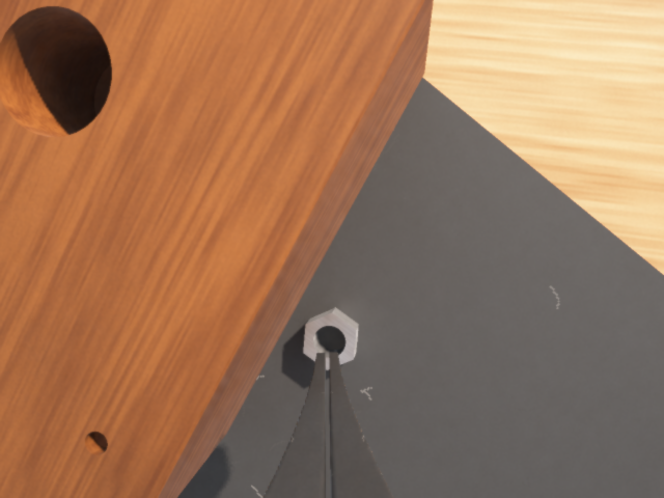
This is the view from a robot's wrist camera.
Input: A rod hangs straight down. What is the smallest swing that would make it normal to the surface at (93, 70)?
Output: Around 90 degrees
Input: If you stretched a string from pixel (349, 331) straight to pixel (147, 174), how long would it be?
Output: Around 3.3 inches
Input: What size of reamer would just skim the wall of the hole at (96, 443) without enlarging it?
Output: Around 0.2 inches
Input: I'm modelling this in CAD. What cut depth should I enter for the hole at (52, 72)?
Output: Around 1.3 inches
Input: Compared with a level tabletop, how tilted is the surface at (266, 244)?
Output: Around 0 degrees
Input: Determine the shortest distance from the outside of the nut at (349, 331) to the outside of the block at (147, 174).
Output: Around 0.2 inches
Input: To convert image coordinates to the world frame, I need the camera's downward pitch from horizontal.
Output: Around 80 degrees
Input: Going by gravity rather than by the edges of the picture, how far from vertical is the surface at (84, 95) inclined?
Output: Around 0 degrees
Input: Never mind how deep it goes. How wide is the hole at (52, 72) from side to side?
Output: Around 1.0 inches
